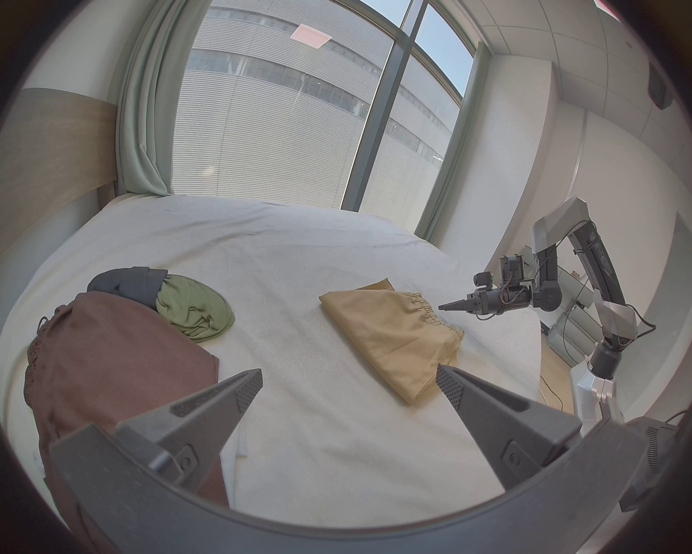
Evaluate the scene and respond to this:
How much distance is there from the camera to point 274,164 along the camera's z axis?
105.7 centimetres

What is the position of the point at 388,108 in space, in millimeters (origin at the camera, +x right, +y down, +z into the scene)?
(323, -1276, 1087)

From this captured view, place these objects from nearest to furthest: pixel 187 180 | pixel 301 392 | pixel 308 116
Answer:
1. pixel 301 392
2. pixel 187 180
3. pixel 308 116

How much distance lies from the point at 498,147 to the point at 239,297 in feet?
7.873

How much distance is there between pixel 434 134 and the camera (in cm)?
144.9

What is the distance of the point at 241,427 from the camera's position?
15.3 centimetres

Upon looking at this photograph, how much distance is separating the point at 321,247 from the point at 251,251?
0.779 feet

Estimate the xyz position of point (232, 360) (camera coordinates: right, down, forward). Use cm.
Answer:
(-15.7, 11.6, 22.1)

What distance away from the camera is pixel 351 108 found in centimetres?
108.6

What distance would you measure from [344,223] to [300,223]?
0.981 ft

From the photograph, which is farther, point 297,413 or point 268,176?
point 268,176

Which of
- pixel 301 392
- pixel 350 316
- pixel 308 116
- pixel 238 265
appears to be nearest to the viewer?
pixel 301 392

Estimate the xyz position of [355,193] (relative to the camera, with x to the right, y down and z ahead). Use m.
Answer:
(0.078, -0.672, 1.429)

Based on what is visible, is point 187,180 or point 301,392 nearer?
point 301,392

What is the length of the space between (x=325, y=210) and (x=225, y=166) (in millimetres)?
692

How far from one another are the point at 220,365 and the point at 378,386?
22.8cm

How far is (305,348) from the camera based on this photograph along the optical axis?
10.99 inches

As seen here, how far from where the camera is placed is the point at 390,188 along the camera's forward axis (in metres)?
1.594

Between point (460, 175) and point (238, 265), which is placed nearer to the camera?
point (238, 265)

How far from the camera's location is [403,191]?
1690 millimetres

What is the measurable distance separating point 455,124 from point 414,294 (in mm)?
2140

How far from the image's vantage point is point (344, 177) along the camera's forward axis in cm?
139.9

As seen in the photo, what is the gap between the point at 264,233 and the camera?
598 millimetres
